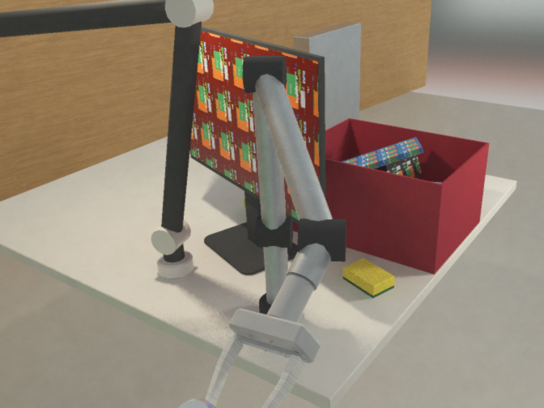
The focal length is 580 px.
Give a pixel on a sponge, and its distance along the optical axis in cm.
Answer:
(368, 278), 123.9 cm

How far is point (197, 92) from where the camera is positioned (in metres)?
1.446

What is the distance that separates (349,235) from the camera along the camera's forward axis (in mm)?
1401

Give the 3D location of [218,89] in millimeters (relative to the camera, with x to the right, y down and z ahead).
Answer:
(-124, -264, 1351)

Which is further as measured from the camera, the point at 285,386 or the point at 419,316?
the point at 419,316

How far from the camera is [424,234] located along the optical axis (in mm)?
1268

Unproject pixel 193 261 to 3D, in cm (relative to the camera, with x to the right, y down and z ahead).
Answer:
(-18.2, 13.2, 136.1)

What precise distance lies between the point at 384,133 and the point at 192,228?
22.75 inches

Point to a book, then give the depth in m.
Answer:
(388, 154), 1.404 m

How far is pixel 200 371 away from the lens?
94.50 inches

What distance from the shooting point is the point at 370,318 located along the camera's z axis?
3.813 ft

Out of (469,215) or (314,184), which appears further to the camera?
(469,215)

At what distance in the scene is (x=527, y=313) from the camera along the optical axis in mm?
2616

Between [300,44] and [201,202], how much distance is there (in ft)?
4.796

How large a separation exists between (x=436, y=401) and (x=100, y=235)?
1407 mm

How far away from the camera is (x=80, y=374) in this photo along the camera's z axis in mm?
2431

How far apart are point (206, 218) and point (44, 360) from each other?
4.463ft

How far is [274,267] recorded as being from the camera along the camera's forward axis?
112.0cm

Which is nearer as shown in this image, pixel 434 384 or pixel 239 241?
pixel 239 241
